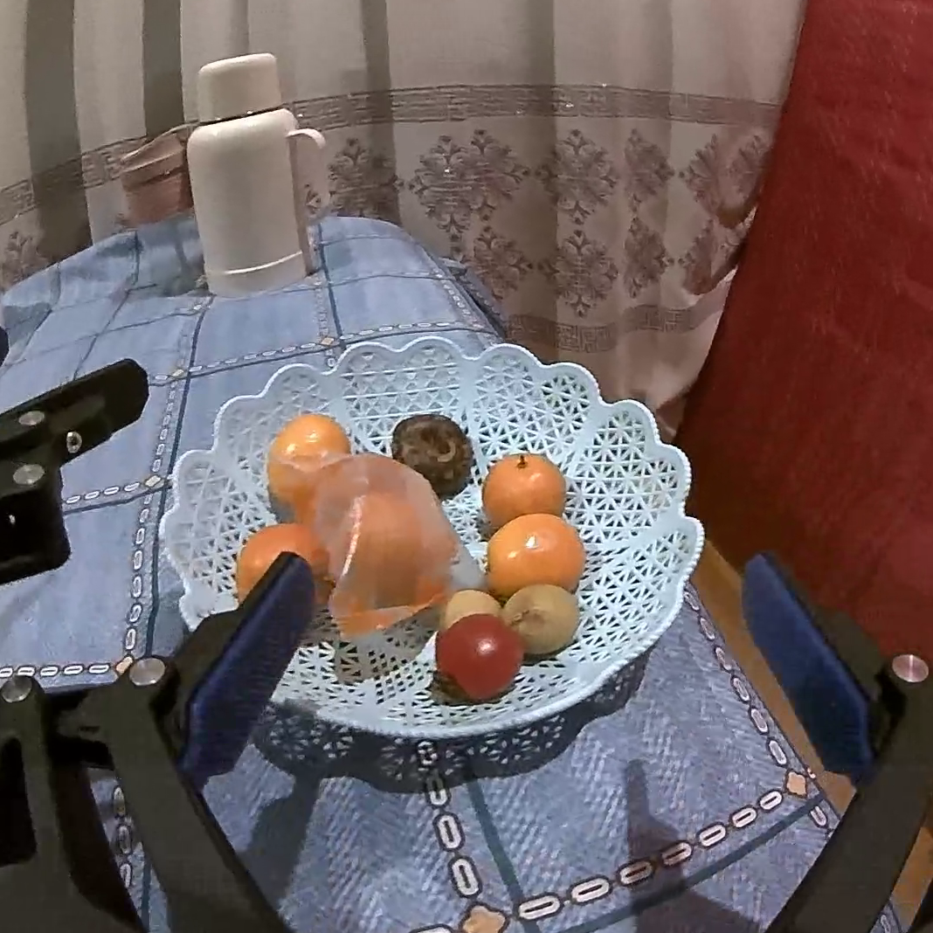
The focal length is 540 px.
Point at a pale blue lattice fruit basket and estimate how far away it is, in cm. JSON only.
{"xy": [628, 483], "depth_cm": 24.3}
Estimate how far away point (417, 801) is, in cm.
13.1
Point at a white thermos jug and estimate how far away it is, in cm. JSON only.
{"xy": [255, 163], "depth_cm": 42.8}
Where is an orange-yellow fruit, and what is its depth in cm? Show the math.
Location: (531, 550)
Opposite edges: (487, 561), (583, 547)
Apparent span = √((583 − 487)² + (561 − 547)²) = 97 px
Physical span ≈ 3.9 cm
Distance = focal length × physical span / apparent span = 540 × 3.9 / 97 = 21.7 cm
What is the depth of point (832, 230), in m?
0.801
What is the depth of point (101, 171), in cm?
47.5
